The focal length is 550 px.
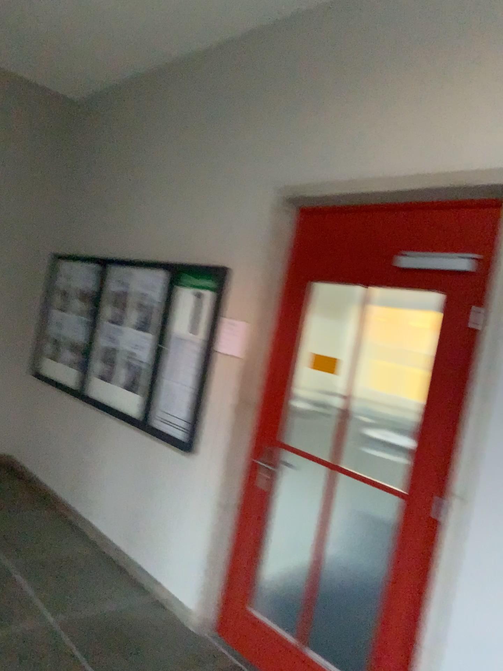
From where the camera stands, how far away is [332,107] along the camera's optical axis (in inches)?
114

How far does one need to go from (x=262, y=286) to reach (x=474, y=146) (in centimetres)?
129

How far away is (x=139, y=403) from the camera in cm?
380

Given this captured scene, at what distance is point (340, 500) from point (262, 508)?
525 mm

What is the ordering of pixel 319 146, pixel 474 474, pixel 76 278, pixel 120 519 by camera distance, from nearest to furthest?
pixel 474 474 → pixel 319 146 → pixel 120 519 → pixel 76 278

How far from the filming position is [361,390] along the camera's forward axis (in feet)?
8.48

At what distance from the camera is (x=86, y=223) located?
16.0 feet

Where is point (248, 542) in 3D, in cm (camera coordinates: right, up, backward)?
(-1, -114, -296)

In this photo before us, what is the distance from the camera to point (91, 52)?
13.4ft

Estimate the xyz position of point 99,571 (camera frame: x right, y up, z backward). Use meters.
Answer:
(-0.94, -1.52, -3.46)

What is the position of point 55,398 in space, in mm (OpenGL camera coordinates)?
(-1696, -608, -4805)

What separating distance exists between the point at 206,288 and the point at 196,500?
1.27 meters

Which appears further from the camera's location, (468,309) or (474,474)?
(468,309)

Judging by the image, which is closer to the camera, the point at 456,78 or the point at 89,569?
the point at 456,78

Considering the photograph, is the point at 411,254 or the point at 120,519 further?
the point at 120,519

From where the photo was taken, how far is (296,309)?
9.71ft

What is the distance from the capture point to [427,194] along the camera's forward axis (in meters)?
2.42

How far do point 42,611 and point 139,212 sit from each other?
2.71 m

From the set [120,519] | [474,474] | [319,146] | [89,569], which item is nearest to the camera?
[474,474]

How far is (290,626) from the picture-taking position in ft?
8.85

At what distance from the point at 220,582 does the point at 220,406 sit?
947mm

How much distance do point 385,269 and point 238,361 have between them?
3.24 feet

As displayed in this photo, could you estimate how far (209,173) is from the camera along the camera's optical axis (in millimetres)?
3607
